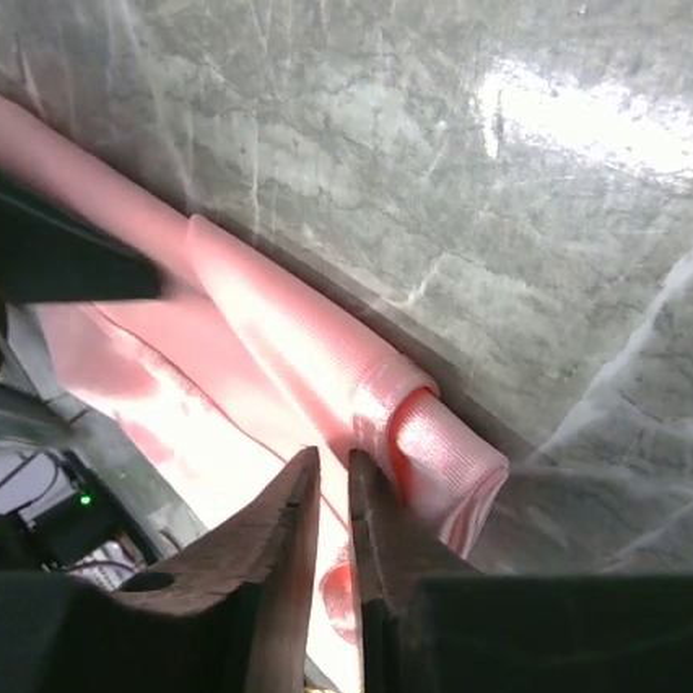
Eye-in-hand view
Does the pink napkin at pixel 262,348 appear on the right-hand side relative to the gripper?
no

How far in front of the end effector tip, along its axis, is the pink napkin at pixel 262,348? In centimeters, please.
1.6 cm forward.

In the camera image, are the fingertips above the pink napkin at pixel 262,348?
No.

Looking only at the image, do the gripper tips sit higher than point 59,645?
Yes.

